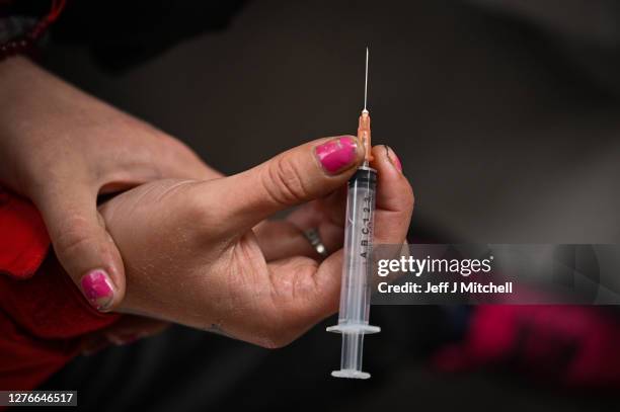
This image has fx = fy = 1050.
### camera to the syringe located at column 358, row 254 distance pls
41.1 cm

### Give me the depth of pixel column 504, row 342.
53.1 cm

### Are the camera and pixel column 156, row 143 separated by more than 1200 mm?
nope

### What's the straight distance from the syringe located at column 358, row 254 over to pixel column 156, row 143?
15.1 cm

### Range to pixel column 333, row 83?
54.5 cm

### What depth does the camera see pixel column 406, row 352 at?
55.1 cm

